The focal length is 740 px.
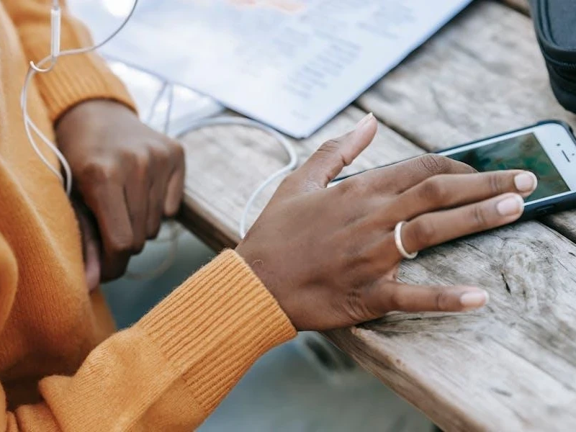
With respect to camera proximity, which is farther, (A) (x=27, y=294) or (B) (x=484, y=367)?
(A) (x=27, y=294)

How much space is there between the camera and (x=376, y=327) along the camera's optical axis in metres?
0.56

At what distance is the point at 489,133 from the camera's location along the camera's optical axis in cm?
72

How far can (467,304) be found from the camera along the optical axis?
1.69 ft

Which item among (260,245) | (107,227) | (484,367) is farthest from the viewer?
(107,227)

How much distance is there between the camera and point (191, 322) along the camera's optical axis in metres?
0.60

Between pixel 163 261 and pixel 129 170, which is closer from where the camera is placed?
pixel 129 170

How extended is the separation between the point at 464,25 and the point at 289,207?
395mm

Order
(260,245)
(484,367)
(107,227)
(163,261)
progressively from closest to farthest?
(484,367)
(260,245)
(107,227)
(163,261)

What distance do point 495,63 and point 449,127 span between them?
120 mm

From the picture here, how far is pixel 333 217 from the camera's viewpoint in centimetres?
59

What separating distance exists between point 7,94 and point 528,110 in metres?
0.51

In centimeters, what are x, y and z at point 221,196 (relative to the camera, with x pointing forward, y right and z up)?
(73, -7, 2)

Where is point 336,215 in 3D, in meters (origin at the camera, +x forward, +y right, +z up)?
(0.59, 0.04, 0.00)

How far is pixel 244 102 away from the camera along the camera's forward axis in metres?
0.83

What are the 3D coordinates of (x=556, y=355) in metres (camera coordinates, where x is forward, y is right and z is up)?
(0.51, 0.18, -0.10)

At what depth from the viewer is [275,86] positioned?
849mm

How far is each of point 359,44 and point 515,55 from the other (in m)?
0.17

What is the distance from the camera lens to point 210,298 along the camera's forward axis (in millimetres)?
600

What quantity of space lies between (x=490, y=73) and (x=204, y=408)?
0.46 meters

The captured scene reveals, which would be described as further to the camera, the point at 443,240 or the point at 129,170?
the point at 129,170

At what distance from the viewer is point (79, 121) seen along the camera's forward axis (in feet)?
2.68

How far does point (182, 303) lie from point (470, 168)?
10.0 inches
